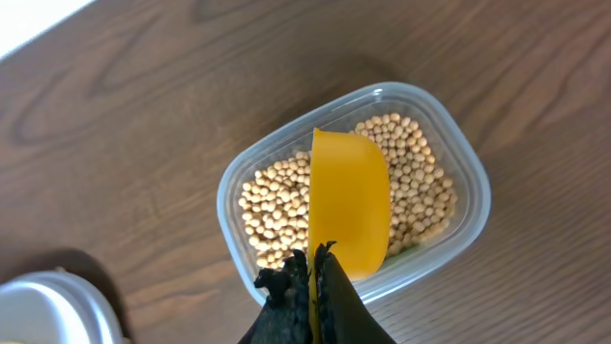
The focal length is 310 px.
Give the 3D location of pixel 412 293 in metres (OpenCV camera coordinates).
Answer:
(0.084, 0.095, 0.247)

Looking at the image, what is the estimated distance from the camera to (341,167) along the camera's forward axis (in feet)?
0.363

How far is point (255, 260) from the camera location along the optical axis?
0.671ft

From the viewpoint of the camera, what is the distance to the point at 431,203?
0.209 meters

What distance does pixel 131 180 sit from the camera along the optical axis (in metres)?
0.305

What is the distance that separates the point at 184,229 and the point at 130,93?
0.516 feet

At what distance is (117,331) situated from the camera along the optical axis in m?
0.269

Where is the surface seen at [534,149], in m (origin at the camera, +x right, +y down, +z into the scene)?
(0.184, -0.018, 0.252)

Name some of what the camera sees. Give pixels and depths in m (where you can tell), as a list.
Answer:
- bright yellow plastic scoop (349,200): 0.107 m
- clear rectangular plastic container (477,195)

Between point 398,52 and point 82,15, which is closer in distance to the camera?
point 398,52

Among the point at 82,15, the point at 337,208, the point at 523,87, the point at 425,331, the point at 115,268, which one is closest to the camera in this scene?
the point at 337,208

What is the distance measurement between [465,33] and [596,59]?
10.3 cm

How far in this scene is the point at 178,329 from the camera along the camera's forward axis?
0.272 metres

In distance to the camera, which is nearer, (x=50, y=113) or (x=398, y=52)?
(x=398, y=52)

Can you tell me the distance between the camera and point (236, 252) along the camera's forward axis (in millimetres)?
201

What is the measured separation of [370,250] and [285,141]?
4.76 inches

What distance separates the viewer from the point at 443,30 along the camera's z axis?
0.926 ft

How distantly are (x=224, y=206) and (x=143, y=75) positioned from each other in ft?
0.675
